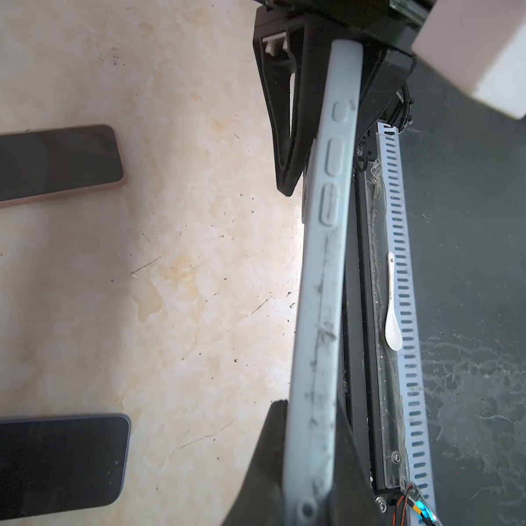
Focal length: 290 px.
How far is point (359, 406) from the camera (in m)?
0.367
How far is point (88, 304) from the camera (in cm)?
30.7
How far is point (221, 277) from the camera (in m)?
0.354
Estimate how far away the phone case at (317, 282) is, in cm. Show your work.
True size ~ 1.0 cm
Edges: (301, 281), (343, 284)
Size in pixels = sqrt((343 - 301)**2 + (284 - 281)**2) = 42 px
Distance from the camera = focal length * true size / size in pixels = 290 * 1.0 / 42 = 6.9 cm
